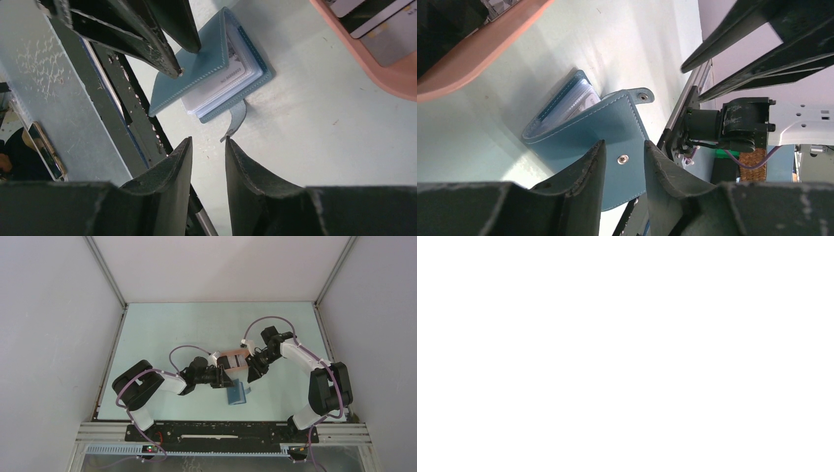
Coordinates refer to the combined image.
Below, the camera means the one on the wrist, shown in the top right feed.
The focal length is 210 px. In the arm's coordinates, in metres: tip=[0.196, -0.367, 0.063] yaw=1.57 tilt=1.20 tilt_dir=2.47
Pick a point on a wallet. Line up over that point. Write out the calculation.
Wallet: pixel (589, 130)
Spot straight below the gripper: (617, 143)
Offset right in the picture ≈ -0.019 m
Offset up in the picture ≈ 0.010 m
Picture right, in the arm's axes = (cos(yaw), sin(yaw)) = (cos(1.57), sin(1.57)) = (0.001, 1.000)
Picture up, in the arm's axes = (-sin(yaw), cos(yaw)) = (-1.000, 0.001)
Move = offset right × picture right + offset up × picture up = -0.019 × (0.001, 1.000) + 0.010 × (-1.000, 0.001) = (-0.010, -0.019) m
New position = tip + move = (0.196, -0.367) + (-0.010, -0.019) = (0.186, -0.386) m
Length of the move = √((-0.010)² + (-0.019)²) = 0.021 m
Lined up to begin with (within 0.02 m)? 0.021 ≥ 0.02, so no
